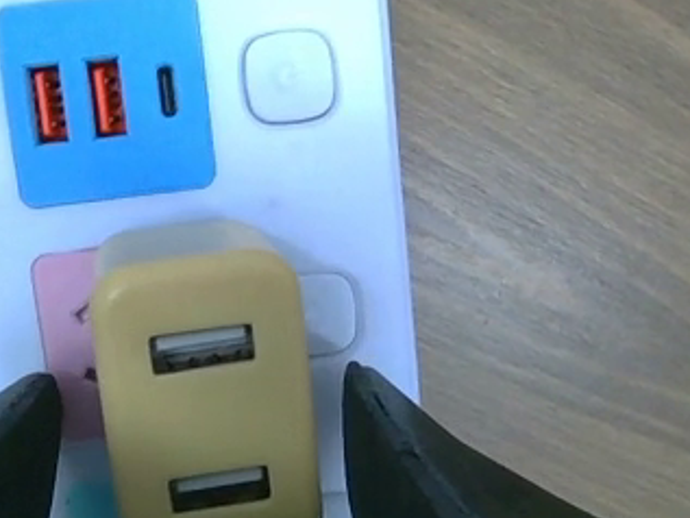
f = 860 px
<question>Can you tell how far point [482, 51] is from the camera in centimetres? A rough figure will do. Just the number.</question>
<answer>19</answer>
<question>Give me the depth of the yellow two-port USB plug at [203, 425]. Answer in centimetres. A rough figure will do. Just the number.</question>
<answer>13</answer>
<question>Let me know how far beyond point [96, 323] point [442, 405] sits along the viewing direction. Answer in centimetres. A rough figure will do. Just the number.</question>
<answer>7</answer>
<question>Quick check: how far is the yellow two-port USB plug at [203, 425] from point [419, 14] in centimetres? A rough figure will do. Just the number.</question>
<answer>10</answer>
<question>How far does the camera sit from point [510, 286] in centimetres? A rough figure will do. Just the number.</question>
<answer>19</answer>
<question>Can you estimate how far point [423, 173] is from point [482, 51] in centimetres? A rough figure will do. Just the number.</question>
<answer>3</answer>
